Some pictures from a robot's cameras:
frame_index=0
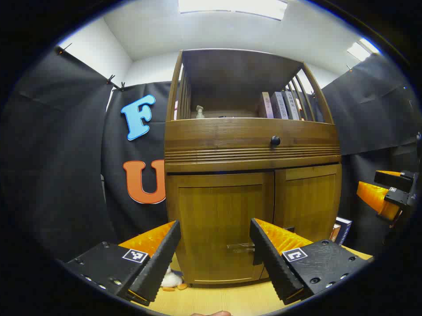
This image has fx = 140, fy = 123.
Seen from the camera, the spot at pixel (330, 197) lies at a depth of 11.2 inches.
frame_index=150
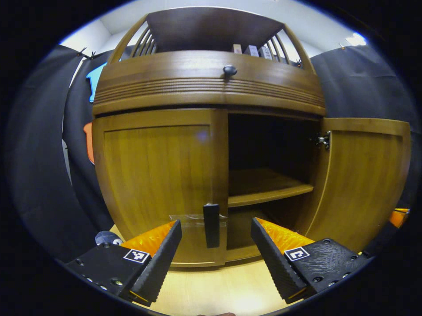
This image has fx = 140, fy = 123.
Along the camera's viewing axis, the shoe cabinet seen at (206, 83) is 8.5 inches out.
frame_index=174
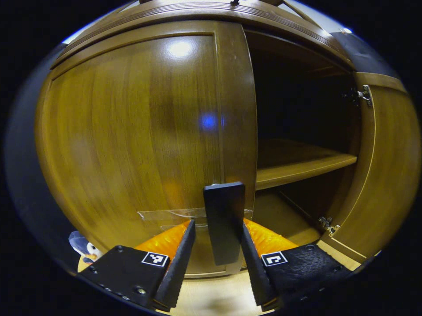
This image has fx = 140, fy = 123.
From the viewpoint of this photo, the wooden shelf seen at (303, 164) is 6.5 inches away.
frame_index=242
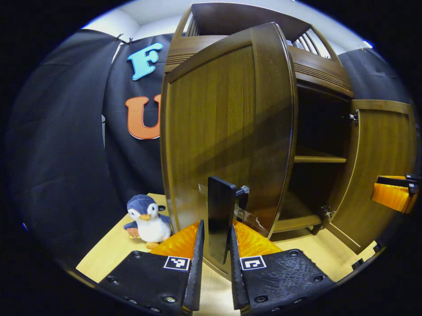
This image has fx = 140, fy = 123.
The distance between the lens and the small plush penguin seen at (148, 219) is 13.4 inches.
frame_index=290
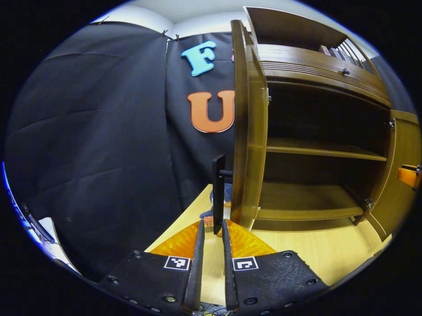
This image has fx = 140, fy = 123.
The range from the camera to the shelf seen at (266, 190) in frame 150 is 12.0 inches.
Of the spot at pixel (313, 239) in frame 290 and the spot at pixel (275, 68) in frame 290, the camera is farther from the spot at pixel (313, 239) in frame 290.
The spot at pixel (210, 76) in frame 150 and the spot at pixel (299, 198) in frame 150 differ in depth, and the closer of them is the spot at pixel (210, 76) in frame 150.
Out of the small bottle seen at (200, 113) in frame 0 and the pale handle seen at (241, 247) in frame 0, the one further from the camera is the small bottle.
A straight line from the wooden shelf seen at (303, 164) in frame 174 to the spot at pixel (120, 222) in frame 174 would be 9.6 inches long.
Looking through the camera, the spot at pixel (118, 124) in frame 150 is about 8.0 inches away.
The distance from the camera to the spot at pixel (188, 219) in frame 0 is 11.4 inches.
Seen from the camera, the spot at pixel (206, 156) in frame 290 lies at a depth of 34.0 inches.
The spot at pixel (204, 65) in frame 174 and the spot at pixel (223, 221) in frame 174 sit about 5.7 inches from each other.
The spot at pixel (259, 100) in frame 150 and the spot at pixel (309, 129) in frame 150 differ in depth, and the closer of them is the spot at pixel (259, 100) in frame 150.
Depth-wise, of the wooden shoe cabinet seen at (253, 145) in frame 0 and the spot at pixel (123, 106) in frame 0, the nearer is the wooden shoe cabinet seen at (253, 145) in frame 0.
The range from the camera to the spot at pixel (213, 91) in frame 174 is 3.8 inches.
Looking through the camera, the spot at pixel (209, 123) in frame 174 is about 4.1 inches away.
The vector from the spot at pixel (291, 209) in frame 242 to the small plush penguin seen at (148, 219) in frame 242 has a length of 20.0 inches.
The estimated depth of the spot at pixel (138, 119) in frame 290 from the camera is 24.9 inches.
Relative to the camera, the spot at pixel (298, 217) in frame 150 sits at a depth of 13.9 inches.
